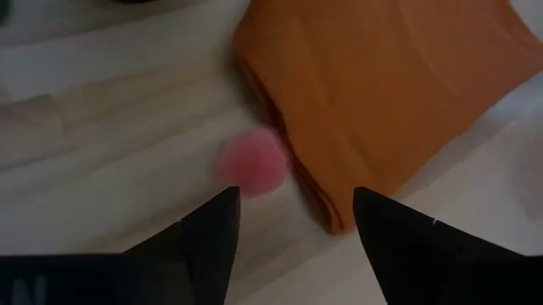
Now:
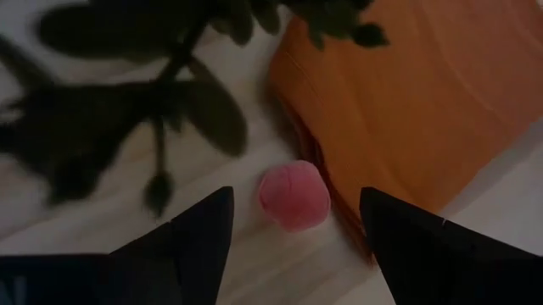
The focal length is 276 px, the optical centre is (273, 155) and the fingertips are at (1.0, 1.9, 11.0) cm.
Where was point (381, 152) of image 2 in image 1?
[343, 124]
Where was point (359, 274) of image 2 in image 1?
[320, 242]
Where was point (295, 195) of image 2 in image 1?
[257, 163]
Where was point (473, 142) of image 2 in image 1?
[433, 121]
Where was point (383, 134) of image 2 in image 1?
[345, 108]
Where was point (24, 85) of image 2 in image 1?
out of view
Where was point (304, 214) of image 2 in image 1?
[264, 181]
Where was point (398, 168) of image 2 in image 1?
[359, 141]
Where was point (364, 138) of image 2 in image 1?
[326, 110]
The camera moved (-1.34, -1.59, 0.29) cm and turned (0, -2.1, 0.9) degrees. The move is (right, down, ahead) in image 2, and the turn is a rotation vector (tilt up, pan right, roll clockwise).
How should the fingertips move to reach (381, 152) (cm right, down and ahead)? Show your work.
Match in image 1: (343, 124)
Lens distortion: small
Without the rotation = (343, 124) rotated by (0, 2.1, -0.9) degrees = (353, 123)
Parallax in y = 123 - 152 = -29 px
Pixels from centre = 123 - 155 = -32 px
Depth = (focal length × move down - pixels from centre × move ahead) / parallax = (276 × (-1.59) - (-32) × 0.29) / (-29) = (-438.84 - (-9.28)) / (-29) = -429.56 / (-29) = 14.8 cm
Right of the camera = (x - centre x) × depth / focal length = (381 - 273) × 14.8 / 276 = 5.8 cm
Down from the camera = (y - centre y) × depth / focal length = (152 - 155) × 14.8 / 276 = -0.2 cm
Offset = (right, down, depth) - fingertips = (5.8, -0.2, 14.8) - (1.0, 1.9, 11.0) = (4.8, -2.1, 3.8) cm
Would closing now pinch that exact spot? no
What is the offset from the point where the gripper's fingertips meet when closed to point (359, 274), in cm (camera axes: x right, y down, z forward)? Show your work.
Match in image 1: (320, 242)
Lens distortion: small
Without the rotation = (320, 242) rotated by (0, 2.1, -0.9) degrees = (332, 242)
Parallax in y = 242 - 274 = -32 px
Pixels from centre = 242 - 155 = 87 px
Depth = (focal length × move down - pixels from centre × move ahead) / parallax = (276 × (-1.59) - 87 × 0.29) / (-32) = (-438.84 - 25.23) / (-32) = -464.07 / (-32) = 14.5 cm
Right of the camera ≈ 4.6 cm
Down from the camera ≈ 6.4 cm
Offset = (right, down, depth) - fingertips = (4.6, 6.4, 14.5) - (1.0, 1.9, 11.0) = (3.6, 4.5, 3.5) cm
Would closing now pinch that exact spot? no
